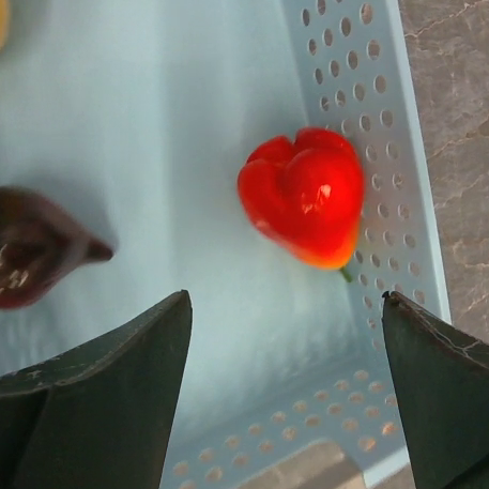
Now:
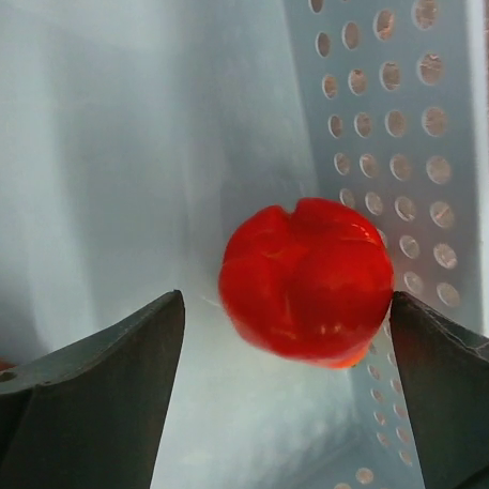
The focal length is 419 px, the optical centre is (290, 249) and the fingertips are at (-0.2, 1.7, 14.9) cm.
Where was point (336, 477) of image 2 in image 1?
[338, 375]
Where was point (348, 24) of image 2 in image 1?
out of view
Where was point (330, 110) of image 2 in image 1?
[314, 65]
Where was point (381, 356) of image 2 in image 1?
[366, 261]
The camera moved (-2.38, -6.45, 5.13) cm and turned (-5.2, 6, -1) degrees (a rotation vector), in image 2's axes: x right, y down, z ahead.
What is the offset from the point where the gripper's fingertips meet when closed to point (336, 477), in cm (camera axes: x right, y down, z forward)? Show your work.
Same point in image 1: (338, 375)
Lens distortion: small
With the camera's turn undone = (338, 375) rotated by (5.2, -6, 1) degrees = (291, 334)
Shift in y = 334 - 477 = -143 px
Pixels from centre = 334 - 249 = 85 px
Depth = (focal length * move down - pixels from centre * move ahead) / shift = (419 * (-6.45) - 85 * 5.13) / (-143) = (-2702.55 - 436.05) / (-143) = -3138.6 / (-143) = 21.9 cm
Right of the camera = (x - centre x) * depth / focal length = (336 - 290) * 21.9 / 419 = 2.4 cm
Down from the camera = (y - centre y) * depth / focal length = (477 - 249) * 21.9 / 419 = 11.9 cm
Offset = (right, down, depth) - fingertips = (2.4, 11.9, 21.9) - (-0.2, 1.7, 14.9) = (2.6, 10.2, 7.0) cm
Between the fingers? no
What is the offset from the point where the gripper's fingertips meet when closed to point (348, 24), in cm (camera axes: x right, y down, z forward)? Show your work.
Same point in image 1: out of view, so can't triangulate
Estimated depth ≈ 13.9 cm
Right of the camera = (x - centre x) * depth / focal length = (348 - 290) * 13.9 / 419 = 1.9 cm
Down from the camera = (y - centre y) * depth / focal length = (24 - 249) * 13.9 / 419 = -7.5 cm
Offset = (right, down, depth) - fingertips = (1.9, -7.5, 13.9) - (-0.2, 1.7, 14.9) = (2.1, -9.2, -1.0) cm
Between the fingers? no
